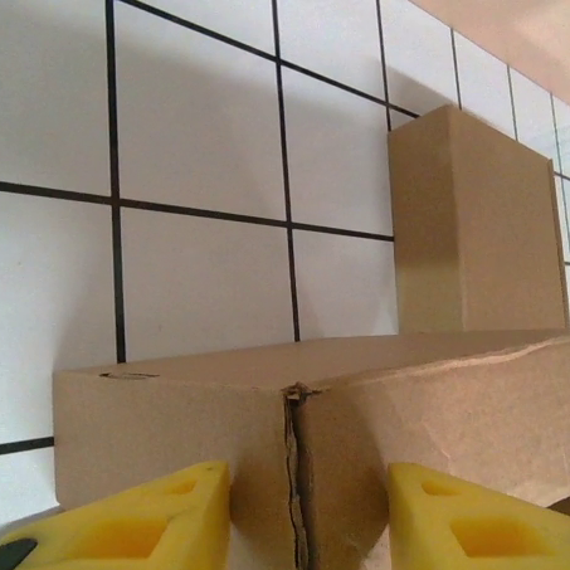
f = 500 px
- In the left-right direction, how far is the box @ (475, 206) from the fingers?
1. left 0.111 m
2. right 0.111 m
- 2. right 0.111 m
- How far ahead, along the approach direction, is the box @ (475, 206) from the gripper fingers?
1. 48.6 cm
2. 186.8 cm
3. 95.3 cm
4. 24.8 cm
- 4. 24.8 cm
